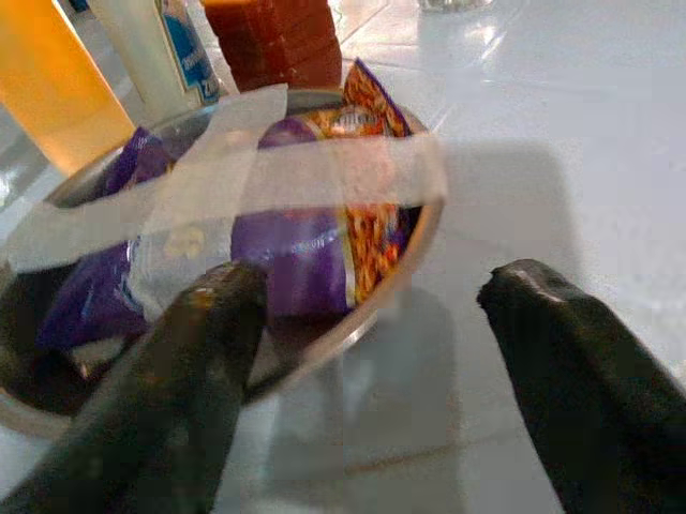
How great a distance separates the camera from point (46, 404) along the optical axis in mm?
114

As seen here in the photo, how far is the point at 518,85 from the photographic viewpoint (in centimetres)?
22.0

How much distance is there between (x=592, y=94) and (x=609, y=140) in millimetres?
39

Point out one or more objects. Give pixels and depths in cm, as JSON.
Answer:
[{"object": "purple snack packet", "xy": [310, 252], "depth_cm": 11.8}]

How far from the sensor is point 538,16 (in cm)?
27.0

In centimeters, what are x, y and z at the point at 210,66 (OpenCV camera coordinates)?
(-7.5, -11.0, 25.5)

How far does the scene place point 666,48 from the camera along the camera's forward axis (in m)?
0.21

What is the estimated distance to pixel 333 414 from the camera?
0.391ft

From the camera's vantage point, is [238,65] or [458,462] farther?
[238,65]

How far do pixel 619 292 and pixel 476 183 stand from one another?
6.8 centimetres

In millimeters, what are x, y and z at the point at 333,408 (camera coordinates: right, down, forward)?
(-1, 44, 120)

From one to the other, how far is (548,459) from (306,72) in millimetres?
224

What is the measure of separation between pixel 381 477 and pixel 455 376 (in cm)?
3.3

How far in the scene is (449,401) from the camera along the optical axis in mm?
113

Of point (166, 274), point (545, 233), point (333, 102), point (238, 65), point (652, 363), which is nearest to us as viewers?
point (652, 363)

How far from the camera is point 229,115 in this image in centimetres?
18.4

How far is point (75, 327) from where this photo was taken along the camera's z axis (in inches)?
4.97

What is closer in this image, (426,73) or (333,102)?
(333,102)
